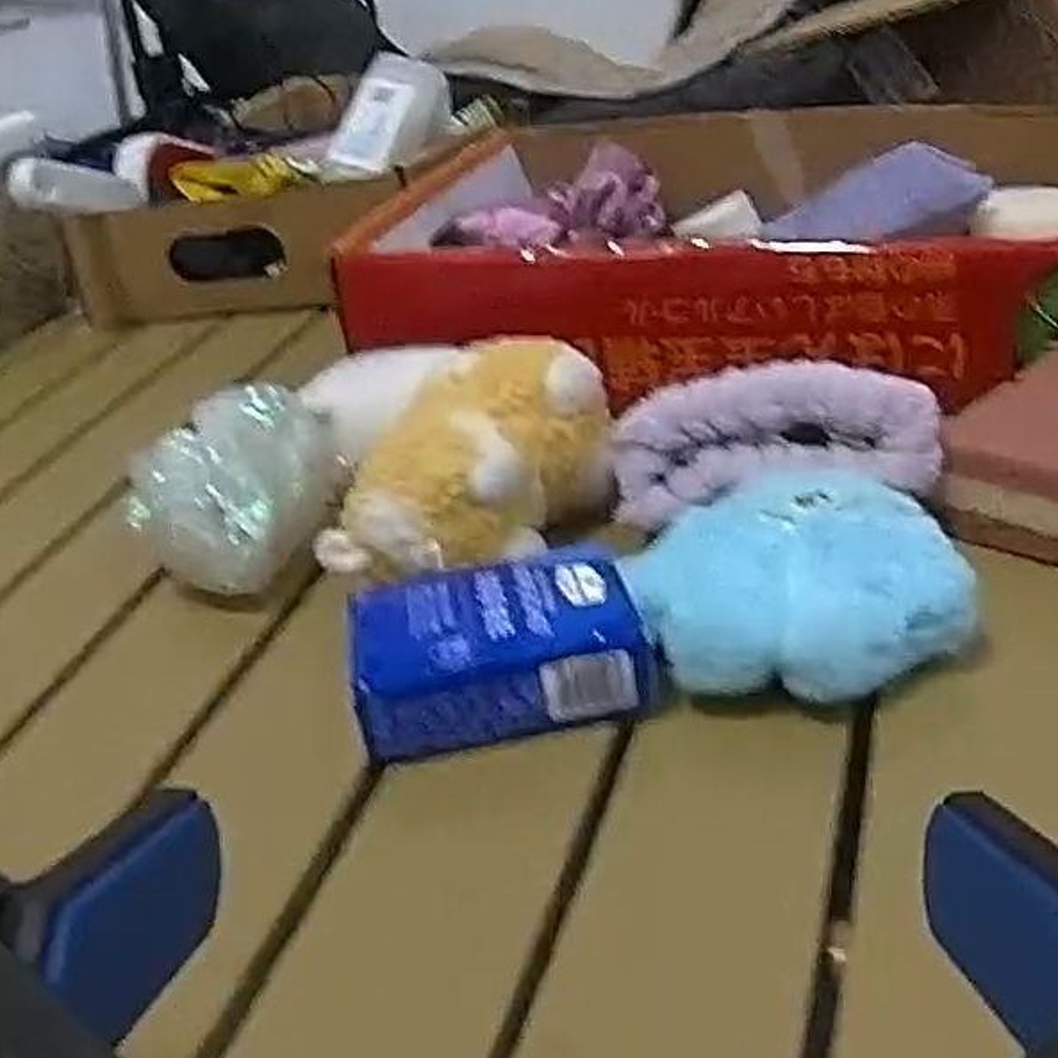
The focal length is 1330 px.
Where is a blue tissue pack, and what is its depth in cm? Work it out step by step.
Pixel: (498, 657)
Endpoints: (351, 680), (643, 625)
Apparent span = sqrt((643 - 351)**2 + (680 - 625)**2) = 297 px
True span ~ 7.2 cm
Distance = focal length * true span / apparent span = 1330 * 7.2 / 297 = 32.2 cm
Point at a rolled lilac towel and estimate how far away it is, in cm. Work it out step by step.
Pixel: (784, 425)
Endpoints: (609, 463), (943, 415)
Apparent span = sqrt((943 - 609)**2 + (463 - 415)**2) = 337 px
True span ~ 9.9 cm
Distance = focal length * true span / apparent span = 1330 * 9.9 / 337 = 39.1 cm
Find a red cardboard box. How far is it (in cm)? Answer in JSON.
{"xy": [755, 298], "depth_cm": 46.3}
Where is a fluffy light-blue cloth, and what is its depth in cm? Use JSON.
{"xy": [798, 584], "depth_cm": 32.6}
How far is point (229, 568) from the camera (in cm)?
39.1
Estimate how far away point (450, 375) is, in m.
0.412
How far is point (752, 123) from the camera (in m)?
0.657
